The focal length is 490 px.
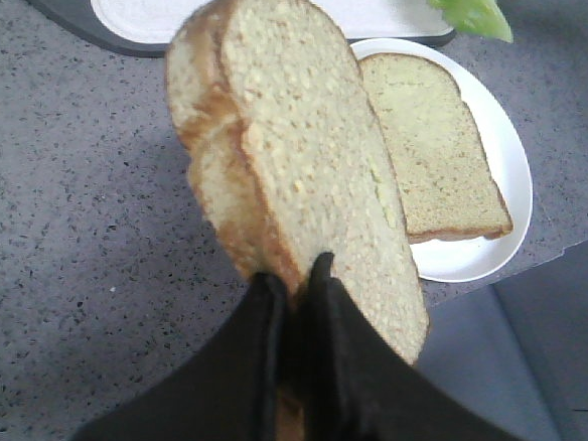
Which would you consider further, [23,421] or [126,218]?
[126,218]

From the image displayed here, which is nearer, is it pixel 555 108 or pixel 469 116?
pixel 469 116

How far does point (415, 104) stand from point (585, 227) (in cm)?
19.3

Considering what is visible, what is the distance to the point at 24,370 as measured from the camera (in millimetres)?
229

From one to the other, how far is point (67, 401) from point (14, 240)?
81mm

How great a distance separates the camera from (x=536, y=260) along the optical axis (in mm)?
371

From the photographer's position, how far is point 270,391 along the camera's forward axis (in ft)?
0.263

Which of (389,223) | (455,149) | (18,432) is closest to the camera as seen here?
(389,223)

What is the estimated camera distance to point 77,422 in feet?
0.757

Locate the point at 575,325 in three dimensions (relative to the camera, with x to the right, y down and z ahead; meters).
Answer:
(0.654, 0.244, 1.157)

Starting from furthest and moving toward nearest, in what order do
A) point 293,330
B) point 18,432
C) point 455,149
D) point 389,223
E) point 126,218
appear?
point 455,149, point 126,218, point 18,432, point 389,223, point 293,330

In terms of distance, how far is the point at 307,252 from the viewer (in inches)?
4.89

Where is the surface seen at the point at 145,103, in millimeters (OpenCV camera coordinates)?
(-88, -70, 294)

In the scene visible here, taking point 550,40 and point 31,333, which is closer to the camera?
point 31,333

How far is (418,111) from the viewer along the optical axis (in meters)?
0.329

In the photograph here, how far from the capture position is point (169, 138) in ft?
0.960

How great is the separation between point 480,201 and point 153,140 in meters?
0.218

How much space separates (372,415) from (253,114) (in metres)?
0.074

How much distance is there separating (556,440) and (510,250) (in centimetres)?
123.7

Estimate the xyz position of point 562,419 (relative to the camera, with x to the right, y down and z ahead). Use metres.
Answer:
(0.694, 0.513, 1.299)

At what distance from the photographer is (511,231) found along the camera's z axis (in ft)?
1.145

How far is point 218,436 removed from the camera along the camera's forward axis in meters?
0.058
